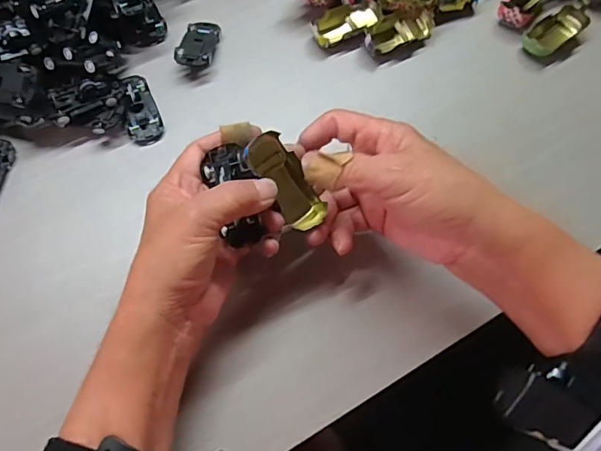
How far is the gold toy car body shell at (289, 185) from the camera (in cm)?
31.0
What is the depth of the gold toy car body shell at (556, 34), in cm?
43.0
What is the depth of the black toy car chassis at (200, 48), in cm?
42.5
